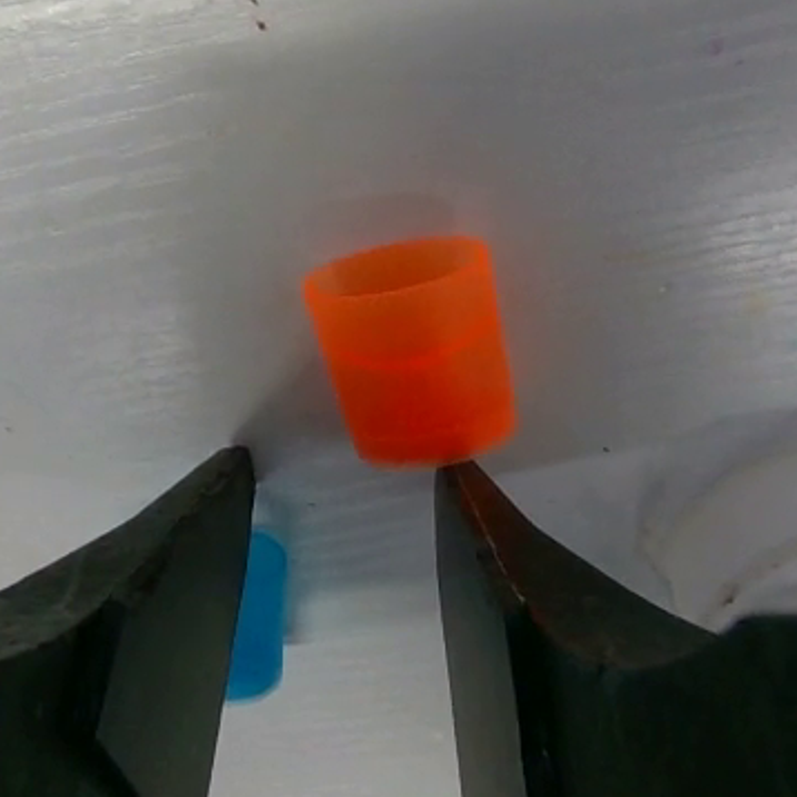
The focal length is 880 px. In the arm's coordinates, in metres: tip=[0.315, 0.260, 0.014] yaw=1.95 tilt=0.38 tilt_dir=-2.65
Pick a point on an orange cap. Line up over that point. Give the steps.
Orange cap: pixel (406, 310)
Going straight down, the gripper lands at: (339, 469)
Gap right in the picture ~ 0.011 m
Gap up in the picture ~ 0.036 m
Picture right, in the arm's axes = (cos(yaw), sin(yaw)) = (cos(1.95), sin(1.95)) = (-0.370, 0.929)
Picture up, in the arm's axes = (-sin(yaw), cos(yaw)) = (-0.929, -0.370)
Move = gap right * picture right + gap up * picture up = 0.011 * (-0.370, 0.929) + 0.036 * (-0.929, -0.370) = (-0.038, -0.003) m
New position = tip + move = (0.315, 0.260) + (-0.038, -0.003) = (0.277, 0.257) m
Length of the move = sqrt((-0.038)**2 + (-0.003)**2) = 0.038 m
Lined up to begin with (within 0.02 m)? 0.038 >= 0.02, so no
